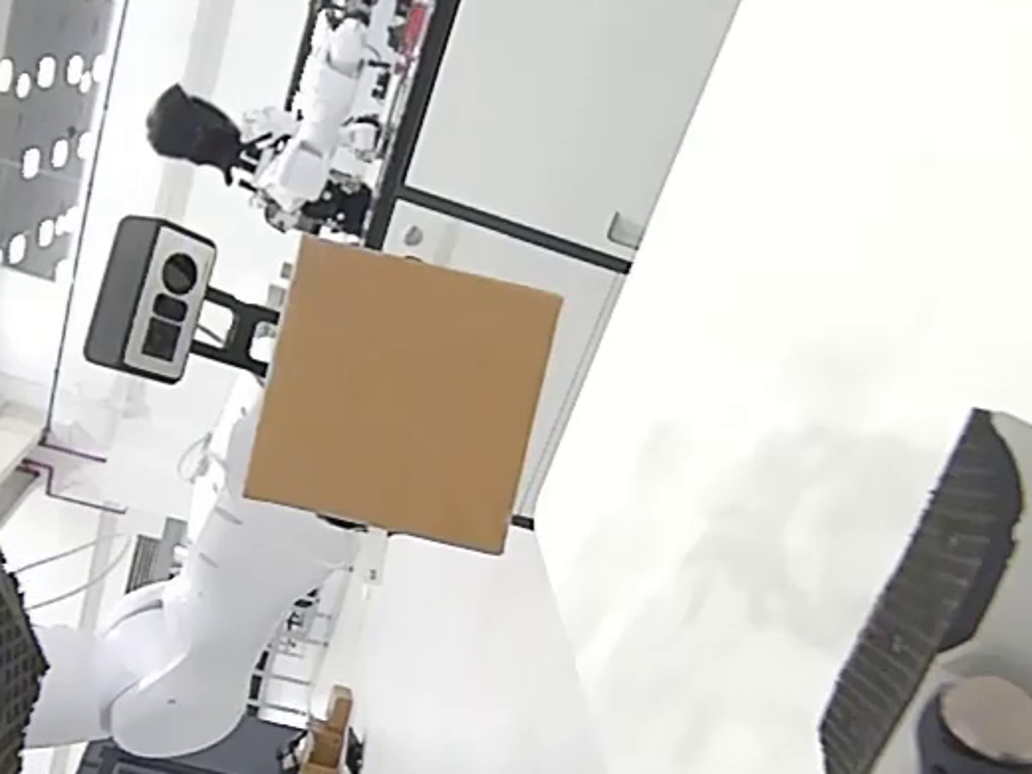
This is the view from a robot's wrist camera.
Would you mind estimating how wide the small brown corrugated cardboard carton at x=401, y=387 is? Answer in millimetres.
78 mm.

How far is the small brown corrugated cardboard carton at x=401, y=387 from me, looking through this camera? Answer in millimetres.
281 mm.

